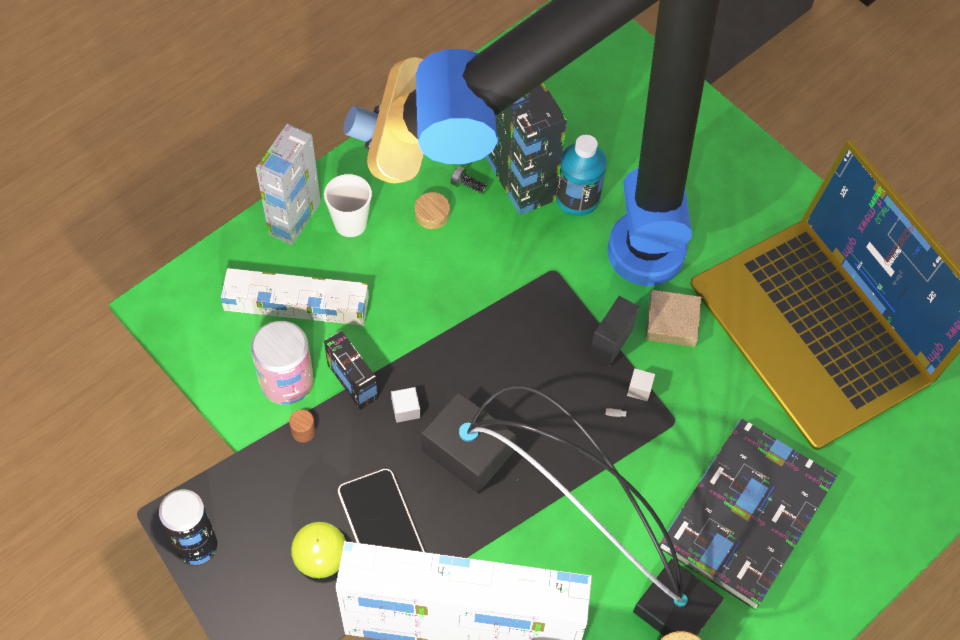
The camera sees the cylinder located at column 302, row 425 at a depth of one hundred eighty-five centimetres.
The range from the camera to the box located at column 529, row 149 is one hundred ninety-two centimetres.
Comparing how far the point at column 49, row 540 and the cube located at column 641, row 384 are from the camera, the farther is the point at column 49, row 540.
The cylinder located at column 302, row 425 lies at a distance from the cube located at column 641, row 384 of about forty-six centimetres.
